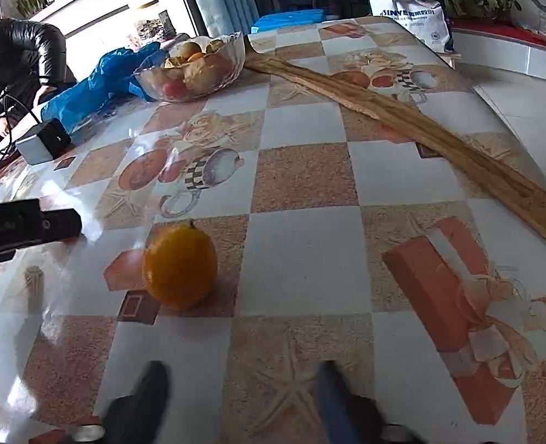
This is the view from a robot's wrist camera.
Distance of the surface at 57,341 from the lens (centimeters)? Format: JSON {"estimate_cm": 15.6}
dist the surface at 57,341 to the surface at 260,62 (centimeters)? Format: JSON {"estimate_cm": 34.3}
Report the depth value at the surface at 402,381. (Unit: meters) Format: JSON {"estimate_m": 0.114}
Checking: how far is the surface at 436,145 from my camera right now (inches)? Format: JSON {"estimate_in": 7.7}
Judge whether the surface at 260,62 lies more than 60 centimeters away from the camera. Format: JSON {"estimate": false}
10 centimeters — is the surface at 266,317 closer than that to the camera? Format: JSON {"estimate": false}
